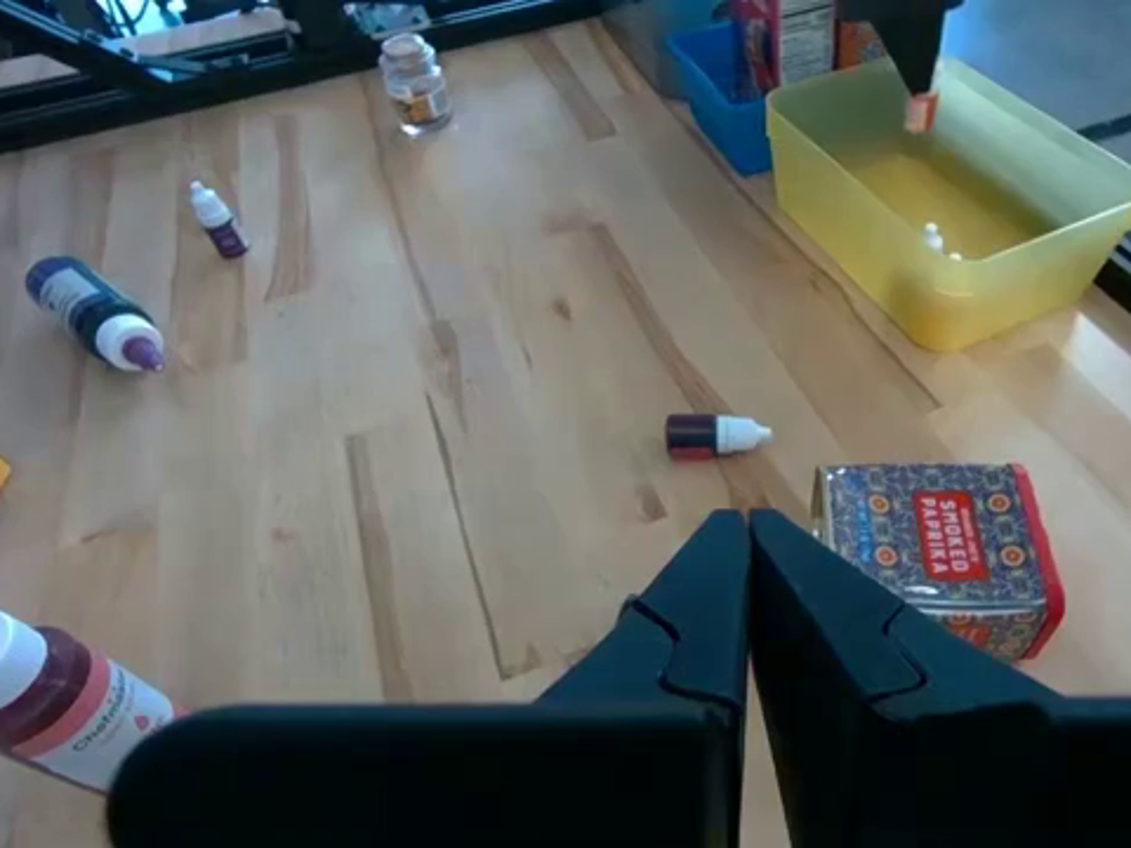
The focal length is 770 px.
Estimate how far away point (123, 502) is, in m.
0.365
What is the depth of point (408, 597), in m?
0.325
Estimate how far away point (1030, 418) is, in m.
0.367
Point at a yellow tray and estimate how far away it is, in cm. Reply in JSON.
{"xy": [1028, 196], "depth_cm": 44.9}
